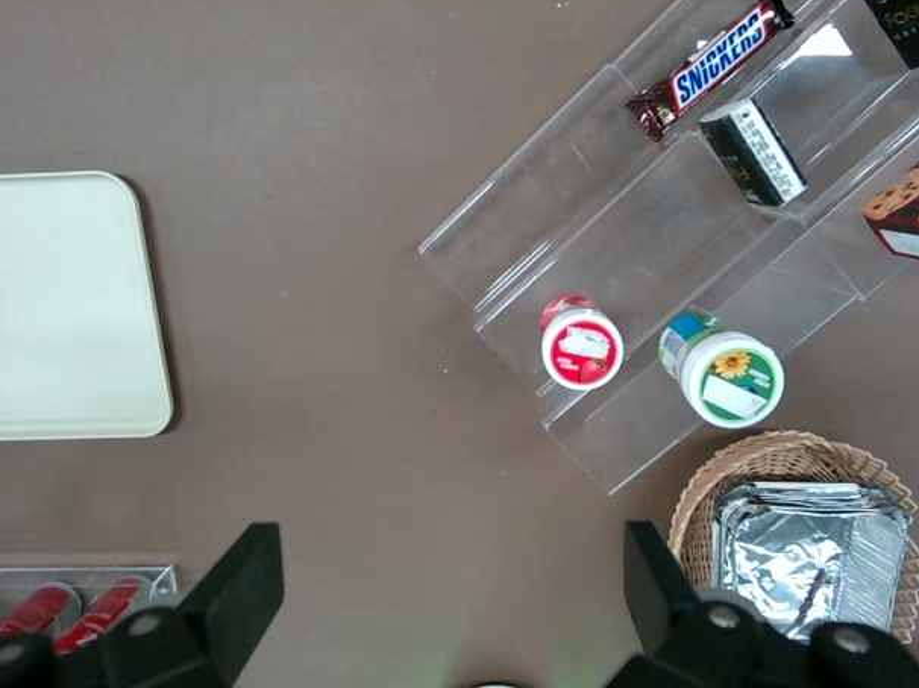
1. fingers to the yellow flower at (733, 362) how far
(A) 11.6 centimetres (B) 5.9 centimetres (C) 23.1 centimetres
C
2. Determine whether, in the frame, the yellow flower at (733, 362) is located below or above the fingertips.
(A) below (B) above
B
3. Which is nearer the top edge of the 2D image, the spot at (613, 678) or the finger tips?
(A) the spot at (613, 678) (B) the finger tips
B
